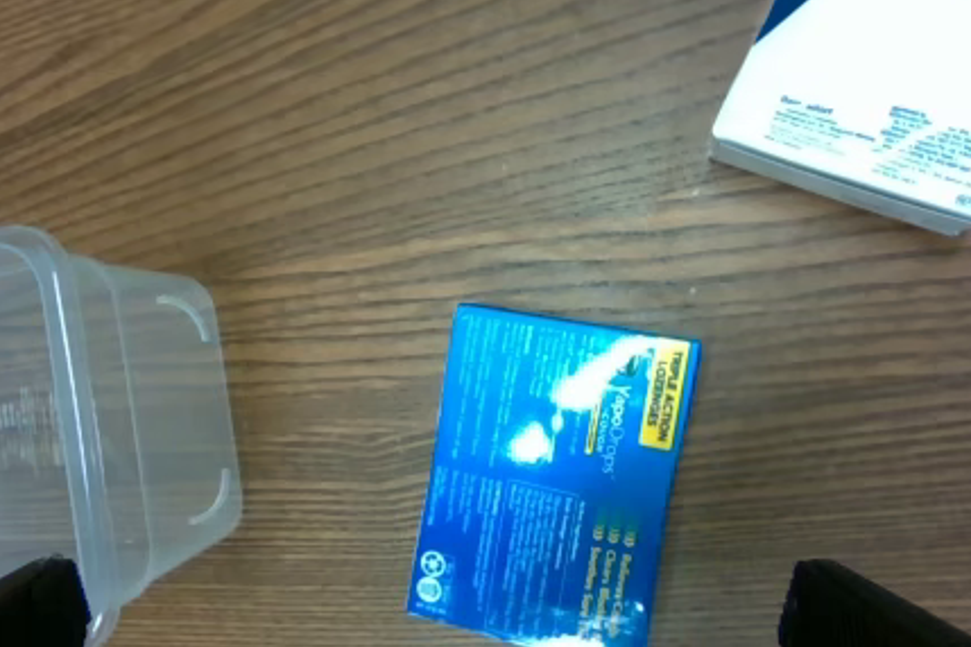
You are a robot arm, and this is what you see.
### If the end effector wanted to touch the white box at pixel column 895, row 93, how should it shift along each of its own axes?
The fingertips need to go 130 mm to the right, 47 mm up and 140 mm forward.

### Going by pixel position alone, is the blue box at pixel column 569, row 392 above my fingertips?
Yes.

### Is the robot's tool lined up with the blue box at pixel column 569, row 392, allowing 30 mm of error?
No.

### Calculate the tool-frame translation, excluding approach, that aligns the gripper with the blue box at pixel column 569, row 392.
In the gripper's frame, pointing the fingers straight at the blue box at pixel column 569, row 392 calls for a shift of 47 mm to the right and 47 mm down.

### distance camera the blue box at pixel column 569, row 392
Approximately 240 mm.

